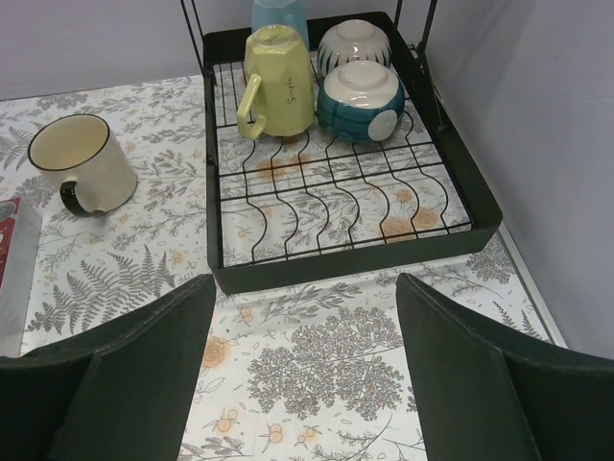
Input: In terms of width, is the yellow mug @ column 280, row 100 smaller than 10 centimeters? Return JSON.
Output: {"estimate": true}
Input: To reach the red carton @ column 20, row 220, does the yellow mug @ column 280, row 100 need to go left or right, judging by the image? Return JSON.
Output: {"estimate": "left"}
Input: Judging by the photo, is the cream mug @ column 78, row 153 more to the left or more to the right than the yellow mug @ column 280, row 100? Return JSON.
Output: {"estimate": "left"}
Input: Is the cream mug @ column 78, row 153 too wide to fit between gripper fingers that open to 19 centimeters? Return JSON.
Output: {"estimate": false}
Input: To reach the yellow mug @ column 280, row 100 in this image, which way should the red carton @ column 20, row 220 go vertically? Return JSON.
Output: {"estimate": "up"}
